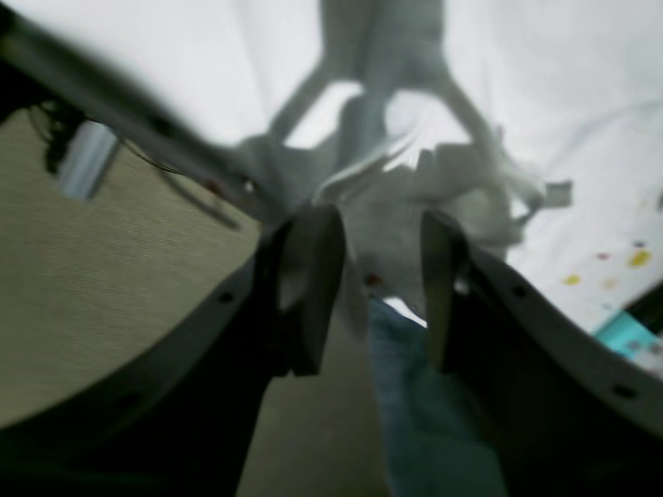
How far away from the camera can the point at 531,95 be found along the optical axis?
16.8 cm

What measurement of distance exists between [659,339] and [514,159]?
190 millimetres

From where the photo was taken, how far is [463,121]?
0.172 m

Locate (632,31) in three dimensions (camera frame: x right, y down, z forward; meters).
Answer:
(0.134, -0.097, 0.157)

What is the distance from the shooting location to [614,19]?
0.506ft

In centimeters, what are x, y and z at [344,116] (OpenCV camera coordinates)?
(0.7, -5.8, 16.8)

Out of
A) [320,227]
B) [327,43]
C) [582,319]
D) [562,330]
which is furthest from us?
[582,319]

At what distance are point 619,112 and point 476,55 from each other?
8.2cm

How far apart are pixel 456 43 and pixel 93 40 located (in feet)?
0.454

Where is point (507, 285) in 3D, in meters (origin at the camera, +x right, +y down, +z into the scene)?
(0.037, 0.008, 0.077)

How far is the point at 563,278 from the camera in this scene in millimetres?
219

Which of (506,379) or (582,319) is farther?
(582,319)

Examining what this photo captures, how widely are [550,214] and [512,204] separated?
25mm

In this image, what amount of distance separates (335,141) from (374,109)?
2.2 centimetres

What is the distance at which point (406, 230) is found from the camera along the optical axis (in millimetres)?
191

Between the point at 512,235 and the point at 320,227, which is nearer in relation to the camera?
the point at 320,227

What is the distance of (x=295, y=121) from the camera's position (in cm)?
16.8

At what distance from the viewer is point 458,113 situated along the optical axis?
0.170 metres

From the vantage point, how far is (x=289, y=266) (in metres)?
0.088

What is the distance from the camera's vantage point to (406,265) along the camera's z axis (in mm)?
198

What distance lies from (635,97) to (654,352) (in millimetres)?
192

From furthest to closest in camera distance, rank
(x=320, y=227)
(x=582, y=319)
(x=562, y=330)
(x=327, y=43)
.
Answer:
(x=582, y=319)
(x=327, y=43)
(x=320, y=227)
(x=562, y=330)

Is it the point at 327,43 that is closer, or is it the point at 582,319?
the point at 327,43
